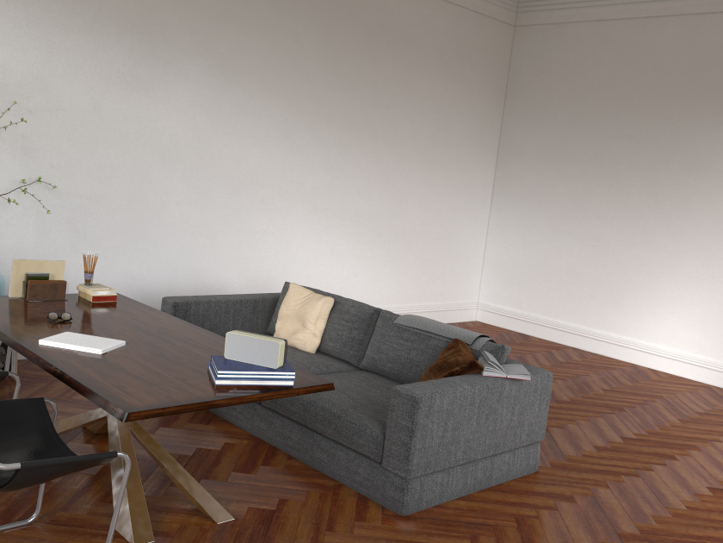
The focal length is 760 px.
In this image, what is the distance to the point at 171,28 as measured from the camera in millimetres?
6388

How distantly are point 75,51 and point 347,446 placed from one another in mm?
3742

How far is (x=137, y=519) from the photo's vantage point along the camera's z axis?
345cm

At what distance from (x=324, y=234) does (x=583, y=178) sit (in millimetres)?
3082

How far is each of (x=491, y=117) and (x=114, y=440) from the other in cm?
676

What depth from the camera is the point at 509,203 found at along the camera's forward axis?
9406mm

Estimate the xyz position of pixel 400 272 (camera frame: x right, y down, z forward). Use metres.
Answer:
(0.45, 0.02, 8.71)

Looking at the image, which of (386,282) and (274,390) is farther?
(386,282)

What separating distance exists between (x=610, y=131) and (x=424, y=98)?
2.08 meters

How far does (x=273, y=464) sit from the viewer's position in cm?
439

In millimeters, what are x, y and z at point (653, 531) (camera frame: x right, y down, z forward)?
(1567, 1391, 3991)

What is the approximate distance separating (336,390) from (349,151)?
3803mm

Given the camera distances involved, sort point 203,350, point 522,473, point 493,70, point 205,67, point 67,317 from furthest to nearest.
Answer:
point 493,70 > point 205,67 > point 522,473 > point 67,317 > point 203,350

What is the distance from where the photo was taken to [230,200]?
7.03 meters

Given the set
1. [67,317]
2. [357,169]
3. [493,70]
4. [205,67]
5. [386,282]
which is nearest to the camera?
[67,317]

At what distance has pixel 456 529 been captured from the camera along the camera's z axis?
3.79 metres

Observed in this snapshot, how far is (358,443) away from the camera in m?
4.10

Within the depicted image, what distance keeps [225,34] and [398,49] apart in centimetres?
212

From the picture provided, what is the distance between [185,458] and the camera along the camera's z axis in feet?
14.3

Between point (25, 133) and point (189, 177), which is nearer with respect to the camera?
point (25, 133)

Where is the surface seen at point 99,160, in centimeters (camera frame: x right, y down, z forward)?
(-207, -87, 616)

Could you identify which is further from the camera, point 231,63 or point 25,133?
point 231,63

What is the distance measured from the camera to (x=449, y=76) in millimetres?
8708
